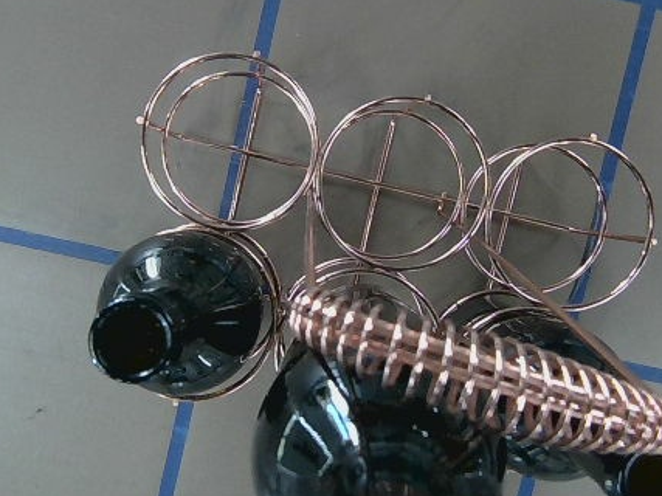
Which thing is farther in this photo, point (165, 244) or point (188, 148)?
point (188, 148)

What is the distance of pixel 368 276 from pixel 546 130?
0.151 meters

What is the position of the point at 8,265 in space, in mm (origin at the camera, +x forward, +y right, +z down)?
(466, -209, 12)

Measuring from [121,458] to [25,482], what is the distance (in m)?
0.066

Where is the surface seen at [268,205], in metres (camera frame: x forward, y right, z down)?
(0.467, -0.040, -0.028)

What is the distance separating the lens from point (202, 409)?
1.573 feet

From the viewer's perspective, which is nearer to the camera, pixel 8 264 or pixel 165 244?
pixel 165 244

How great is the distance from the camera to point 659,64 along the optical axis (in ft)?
1.524

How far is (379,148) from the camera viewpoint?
1.527 feet

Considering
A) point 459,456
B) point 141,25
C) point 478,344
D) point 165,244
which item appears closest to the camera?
point 478,344

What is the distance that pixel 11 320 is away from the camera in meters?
0.470

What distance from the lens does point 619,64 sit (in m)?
0.464

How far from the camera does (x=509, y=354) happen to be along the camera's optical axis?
0.153 m

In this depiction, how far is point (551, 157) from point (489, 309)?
0.112m

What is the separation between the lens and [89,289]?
47.0 cm

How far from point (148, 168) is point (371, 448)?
1.075ft

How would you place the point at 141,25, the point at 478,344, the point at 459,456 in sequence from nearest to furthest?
1. the point at 478,344
2. the point at 459,456
3. the point at 141,25

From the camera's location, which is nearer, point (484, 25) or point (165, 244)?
point (165, 244)

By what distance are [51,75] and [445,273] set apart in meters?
0.282

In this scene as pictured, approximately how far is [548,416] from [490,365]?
0.062 ft

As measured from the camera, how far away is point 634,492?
0.747 ft

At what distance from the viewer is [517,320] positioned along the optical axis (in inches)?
13.97

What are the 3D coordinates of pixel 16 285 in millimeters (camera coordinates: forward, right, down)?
(468, -204, 25)
